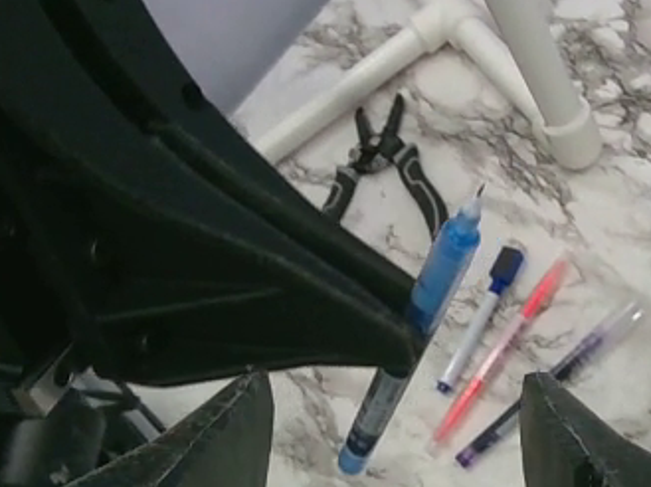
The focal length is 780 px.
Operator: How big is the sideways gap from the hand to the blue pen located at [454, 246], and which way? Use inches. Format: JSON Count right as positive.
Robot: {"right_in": 0.5}
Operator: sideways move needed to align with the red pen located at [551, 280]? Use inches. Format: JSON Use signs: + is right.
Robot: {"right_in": 3.4}
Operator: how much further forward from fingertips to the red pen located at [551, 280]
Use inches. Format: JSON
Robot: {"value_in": 9.5}
